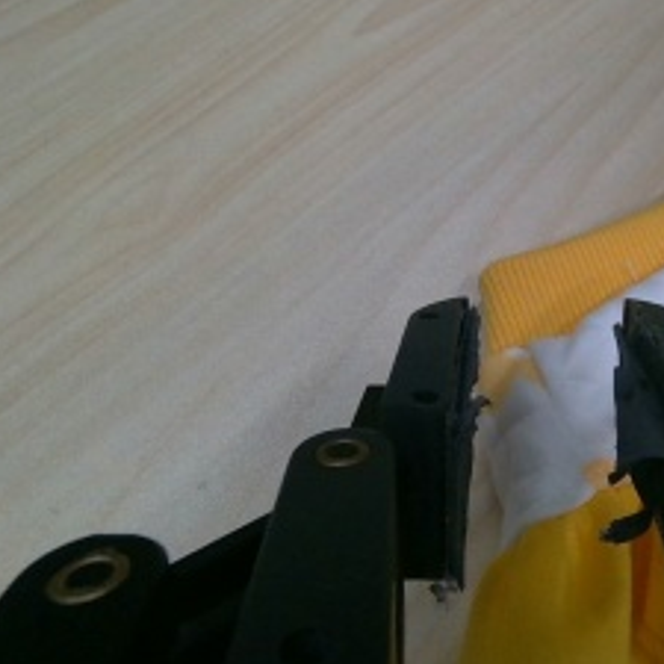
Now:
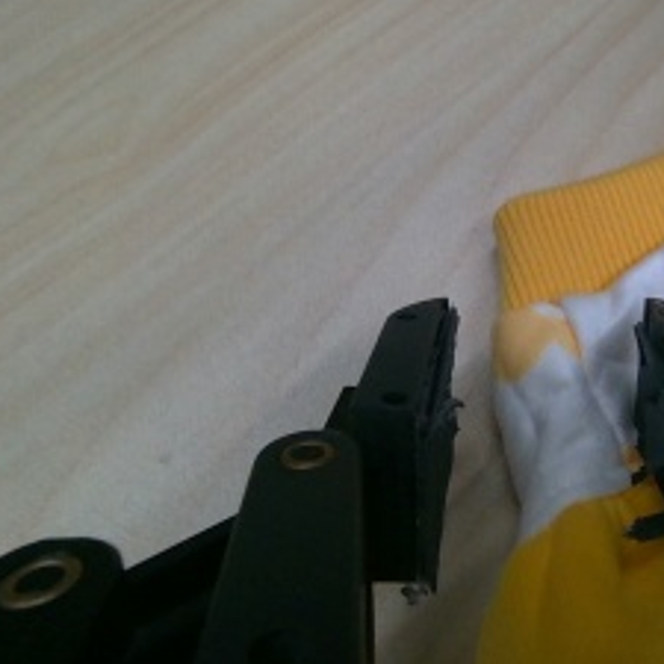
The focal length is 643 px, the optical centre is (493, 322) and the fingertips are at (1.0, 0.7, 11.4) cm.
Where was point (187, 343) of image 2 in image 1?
[219, 387]
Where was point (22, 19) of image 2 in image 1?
[71, 101]
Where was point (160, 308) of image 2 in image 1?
[196, 356]
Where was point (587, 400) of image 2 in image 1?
[554, 424]
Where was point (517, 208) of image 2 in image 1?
[498, 267]
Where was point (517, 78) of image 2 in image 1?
[500, 152]
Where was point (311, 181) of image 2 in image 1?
[323, 245]
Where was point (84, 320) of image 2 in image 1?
[131, 366]
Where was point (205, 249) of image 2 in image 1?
[233, 305]
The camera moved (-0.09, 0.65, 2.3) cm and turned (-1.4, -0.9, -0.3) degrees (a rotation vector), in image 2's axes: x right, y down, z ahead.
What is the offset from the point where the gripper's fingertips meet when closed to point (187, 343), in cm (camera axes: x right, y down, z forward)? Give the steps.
In image 1: (219, 387)
Lens distortion: small
Without the rotation = (219, 387) rotated by (1.4, 0.9, 0.3) degrees = (231, 369)
Shift in x = 231 − 187 = 44 px
Pixels from centre = 231 − 493 = -262 px
Depth = (focal length × move right − pixels from centre × move ahead) ÷ shift = (643 × (-0.09) − (-262) × 2.3) ÷ 44 = (-57.87 − (-602.6)) ÷ 44 = 544.73 ÷ 44 = 12.4 cm
Right of the camera = (x − centre x) × depth ÷ focal length = (187 − 493) × 12.4 ÷ 643 = -5.9 cm
Down from the camera = (y − centre y) × depth ÷ focal length = (343 − 322) × 12.4 ÷ 643 = 0.4 cm
Offset = (right, down, depth) − fingertips = (-5.9, 0.4, 12.4) − (1.0, 0.7, 11.4) = (-6.9, -0.3, 1.0) cm
If I closed now, would that point be between the fingertips? no
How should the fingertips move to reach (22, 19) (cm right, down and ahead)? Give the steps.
In image 1: (71, 101)
Lens distortion: small
Without the rotation = (71, 101) rotated by (1.4, 0.9, 0.3) degrees = (83, 83)
Shift in y = 83 − 19 = 64 px
Pixels from centre = 83 − 322 = -239 px
Depth = (focal length × move down − pixels from centre × move ahead) ÷ shift = (643 × 0.65 − (-239) × 2.3) ÷ 64 = (417.95 − (-549.7)) ÷ 64 = 967.65 ÷ 64 = 15.1 cm
Right of the camera ≈ -11.2 cm
Down from the camera ≈ -7.2 cm
Offset = (right, down, depth) − fingertips = (-11.2, -7.2, 15.1) − (1.0, 0.7, 11.4) = (-12.2, -7.9, 3.7) cm
If I closed now, would that point be between the fingertips? no
